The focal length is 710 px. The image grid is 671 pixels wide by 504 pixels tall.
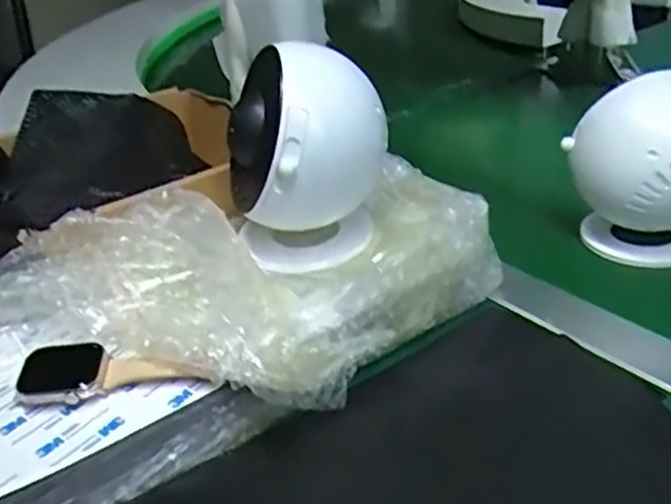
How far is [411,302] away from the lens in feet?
1.354

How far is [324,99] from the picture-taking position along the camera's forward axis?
38.0 centimetres

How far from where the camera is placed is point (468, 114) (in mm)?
1029

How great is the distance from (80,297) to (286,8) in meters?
0.293

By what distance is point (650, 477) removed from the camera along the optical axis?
331 mm

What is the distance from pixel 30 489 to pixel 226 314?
0.375 feet

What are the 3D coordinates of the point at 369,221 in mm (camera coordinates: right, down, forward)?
(22, -20, 462)

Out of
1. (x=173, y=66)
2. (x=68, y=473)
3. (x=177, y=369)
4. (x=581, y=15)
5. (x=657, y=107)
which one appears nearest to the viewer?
(x=68, y=473)

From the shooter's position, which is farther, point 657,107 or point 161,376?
point 657,107

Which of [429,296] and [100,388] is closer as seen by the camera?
[100,388]

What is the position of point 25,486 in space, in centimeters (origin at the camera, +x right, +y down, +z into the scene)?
(-13.5, 10.2, 31.0)

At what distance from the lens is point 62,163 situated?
45.3 centimetres

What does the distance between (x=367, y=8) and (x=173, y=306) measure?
1571 millimetres

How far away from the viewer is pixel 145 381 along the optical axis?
0.358m

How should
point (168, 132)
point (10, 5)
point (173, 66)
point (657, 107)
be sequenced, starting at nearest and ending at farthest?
point (657, 107), point (168, 132), point (173, 66), point (10, 5)

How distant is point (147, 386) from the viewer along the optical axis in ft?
1.176

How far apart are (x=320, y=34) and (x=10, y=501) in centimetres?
41.7

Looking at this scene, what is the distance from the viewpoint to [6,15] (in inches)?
66.79

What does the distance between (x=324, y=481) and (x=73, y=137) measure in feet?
0.888

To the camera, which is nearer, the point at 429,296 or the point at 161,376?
the point at 161,376

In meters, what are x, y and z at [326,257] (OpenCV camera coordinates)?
(-0.006, 0.003, 0.439)

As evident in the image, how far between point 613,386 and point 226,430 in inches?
8.15

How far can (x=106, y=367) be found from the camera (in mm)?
361
